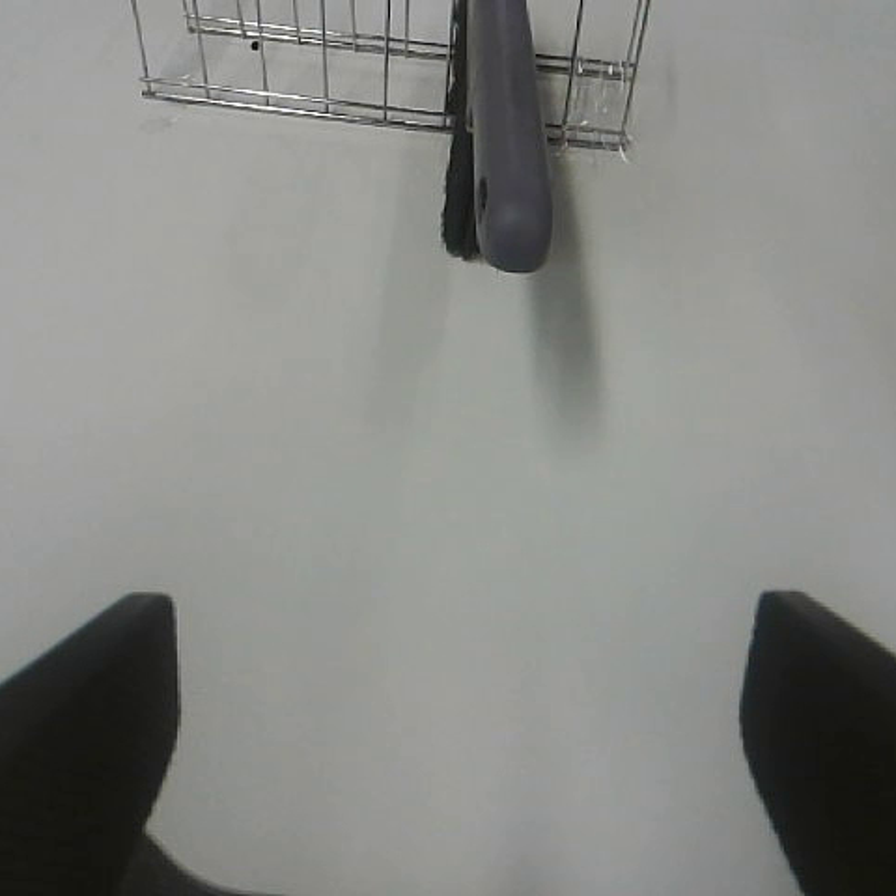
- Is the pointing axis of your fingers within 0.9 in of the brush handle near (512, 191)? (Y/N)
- N
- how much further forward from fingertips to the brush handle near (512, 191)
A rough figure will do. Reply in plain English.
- The approach depth from the fingertips to the brush handle near (512, 191) is about 22 cm.
